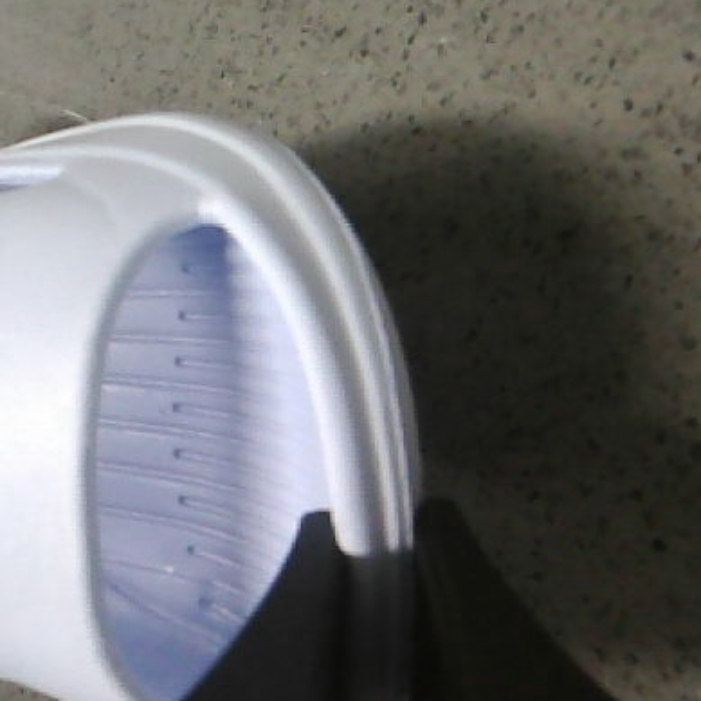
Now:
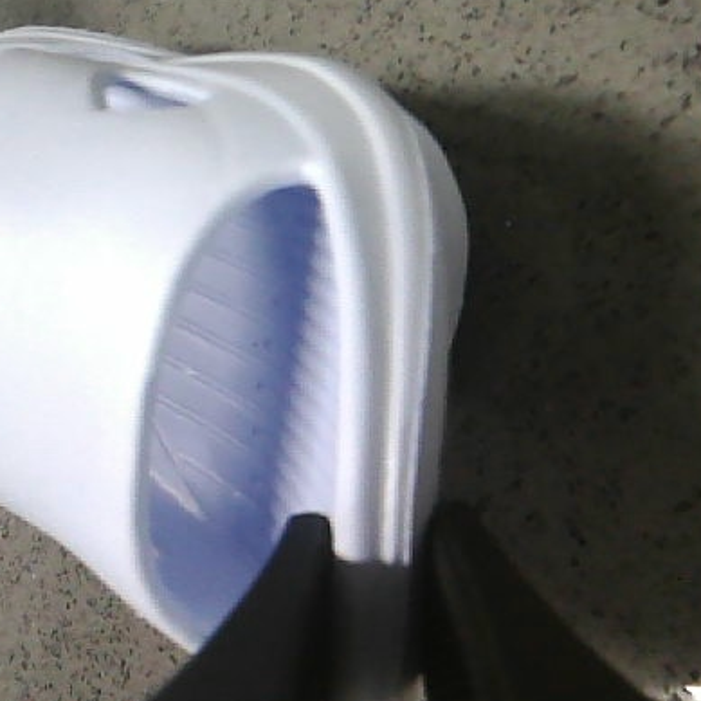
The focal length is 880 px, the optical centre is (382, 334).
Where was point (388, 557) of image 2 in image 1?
moved
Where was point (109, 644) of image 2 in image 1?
hidden
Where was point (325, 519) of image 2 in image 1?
on the gripper
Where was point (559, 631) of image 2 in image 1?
on the gripper
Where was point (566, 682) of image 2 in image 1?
on the gripper
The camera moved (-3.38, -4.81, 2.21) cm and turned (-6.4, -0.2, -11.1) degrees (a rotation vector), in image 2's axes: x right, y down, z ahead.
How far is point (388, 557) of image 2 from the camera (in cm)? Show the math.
Same point in image 1: it moved, so can't triangulate
Depth by eye ~ 10.3 cm
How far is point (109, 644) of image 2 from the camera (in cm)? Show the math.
Same point in image 1: hidden, so can't triangulate
Depth by eye ~ 27.3 cm
